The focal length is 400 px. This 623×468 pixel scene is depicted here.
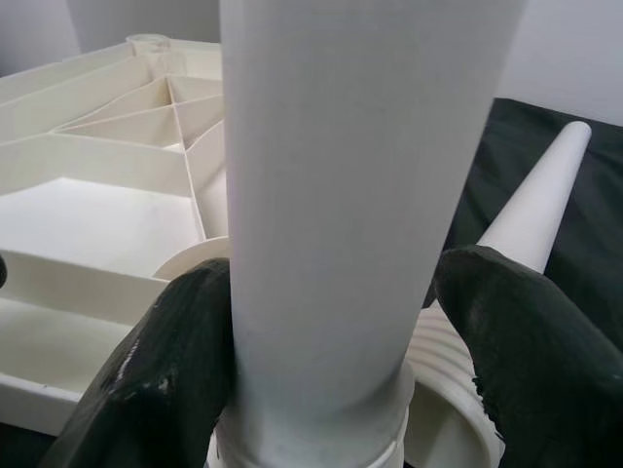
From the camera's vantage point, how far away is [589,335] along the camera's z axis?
0.198ft

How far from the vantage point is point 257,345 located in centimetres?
6.7

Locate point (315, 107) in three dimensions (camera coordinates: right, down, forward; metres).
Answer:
(0.000, -0.015, 0.052)

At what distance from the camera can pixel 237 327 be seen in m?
0.07

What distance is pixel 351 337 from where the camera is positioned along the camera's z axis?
65 mm

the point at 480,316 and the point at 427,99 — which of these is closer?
the point at 427,99

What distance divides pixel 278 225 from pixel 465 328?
0.05 meters

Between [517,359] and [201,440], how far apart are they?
2.15 inches

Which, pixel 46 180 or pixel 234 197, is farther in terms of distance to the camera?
pixel 46 180

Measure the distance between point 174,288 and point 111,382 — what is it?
2.0 cm

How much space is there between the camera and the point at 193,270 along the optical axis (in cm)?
7.9

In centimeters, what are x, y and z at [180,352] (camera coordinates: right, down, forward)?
(-2.0, 1.9, 6.0)

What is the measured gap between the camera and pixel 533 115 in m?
0.49

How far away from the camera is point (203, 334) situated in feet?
0.22

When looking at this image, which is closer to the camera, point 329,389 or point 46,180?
point 329,389

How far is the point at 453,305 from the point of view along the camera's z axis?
8.9cm

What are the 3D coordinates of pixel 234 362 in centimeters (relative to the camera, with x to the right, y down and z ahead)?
(-1.5, 2.6, 7.5)

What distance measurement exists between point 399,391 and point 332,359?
2.3 cm

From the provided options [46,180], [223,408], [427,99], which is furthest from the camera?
[46,180]

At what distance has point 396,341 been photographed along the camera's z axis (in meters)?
0.07

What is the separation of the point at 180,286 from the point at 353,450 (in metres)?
0.05

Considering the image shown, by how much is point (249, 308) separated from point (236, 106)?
1.25 inches

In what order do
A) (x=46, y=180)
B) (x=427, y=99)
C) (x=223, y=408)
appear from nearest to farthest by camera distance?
(x=427, y=99) < (x=223, y=408) < (x=46, y=180)
